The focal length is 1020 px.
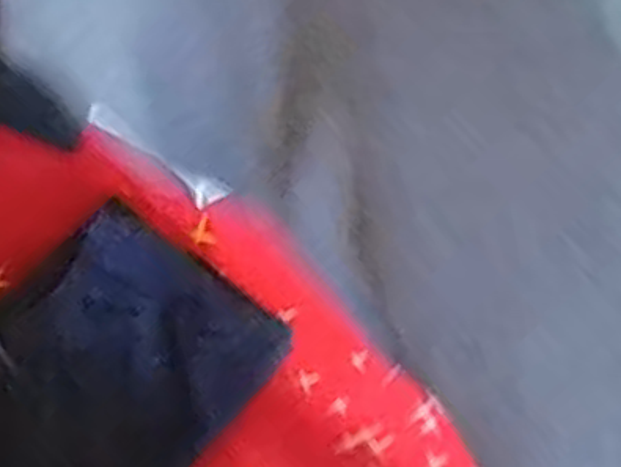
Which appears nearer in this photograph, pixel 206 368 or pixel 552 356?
pixel 552 356

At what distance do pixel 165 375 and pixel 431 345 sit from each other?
507 mm

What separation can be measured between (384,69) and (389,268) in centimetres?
5.6

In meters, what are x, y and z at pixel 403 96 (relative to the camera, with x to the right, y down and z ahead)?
(0.021, -0.031, 0.230)

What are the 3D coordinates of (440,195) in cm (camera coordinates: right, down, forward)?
(2.9, -0.8, 23.0)

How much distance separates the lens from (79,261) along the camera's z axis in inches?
29.85

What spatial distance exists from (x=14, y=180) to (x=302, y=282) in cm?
24.3

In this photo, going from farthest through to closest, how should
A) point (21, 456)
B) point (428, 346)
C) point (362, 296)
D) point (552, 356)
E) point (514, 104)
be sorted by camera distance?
point (21, 456)
point (362, 296)
point (428, 346)
point (552, 356)
point (514, 104)

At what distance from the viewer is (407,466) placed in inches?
28.47

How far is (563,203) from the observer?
0.201m

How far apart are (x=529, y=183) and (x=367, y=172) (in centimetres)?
5.9

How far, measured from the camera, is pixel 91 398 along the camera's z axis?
0.726 m

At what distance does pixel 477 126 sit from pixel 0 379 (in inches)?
22.92

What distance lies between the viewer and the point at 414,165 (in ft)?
0.772

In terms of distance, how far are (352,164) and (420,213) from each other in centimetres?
2.8

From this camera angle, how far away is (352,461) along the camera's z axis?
2.369 ft

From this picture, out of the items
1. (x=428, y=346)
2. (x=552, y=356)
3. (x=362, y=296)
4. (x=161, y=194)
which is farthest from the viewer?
(x=161, y=194)

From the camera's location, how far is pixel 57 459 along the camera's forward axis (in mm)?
705

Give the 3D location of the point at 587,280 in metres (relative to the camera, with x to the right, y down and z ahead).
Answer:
(0.056, 0.010, 0.207)

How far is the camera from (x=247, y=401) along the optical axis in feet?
2.417

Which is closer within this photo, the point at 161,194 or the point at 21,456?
the point at 21,456

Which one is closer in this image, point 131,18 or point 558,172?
point 558,172

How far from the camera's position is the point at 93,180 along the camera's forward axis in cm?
80.7
